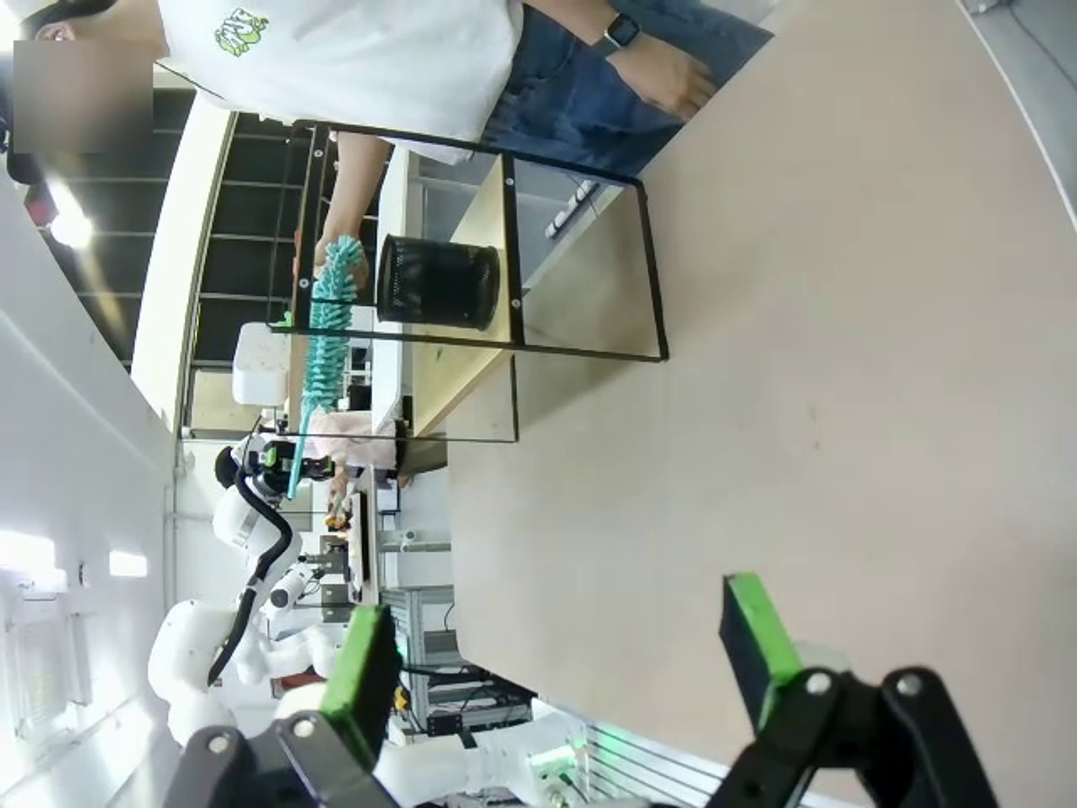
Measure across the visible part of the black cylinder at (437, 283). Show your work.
Actual size ≈ 7.8 cm
Opposite edges: (434, 324), (442, 243)
Size in the image = √((442 - 434)² + (324 - 243)²) = 81 px
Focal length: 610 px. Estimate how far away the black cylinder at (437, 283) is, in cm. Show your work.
Depth = focal length × actual size / size in the image = 610 × 7.8 / 81 = 58.7 cm
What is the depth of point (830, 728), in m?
0.09
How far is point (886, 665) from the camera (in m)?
0.32
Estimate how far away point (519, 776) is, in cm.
93.9
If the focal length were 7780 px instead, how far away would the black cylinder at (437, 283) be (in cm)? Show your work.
Depth = focal length × actual size / size in the image = 7780 × 7.8 / 81 = 749.2 cm
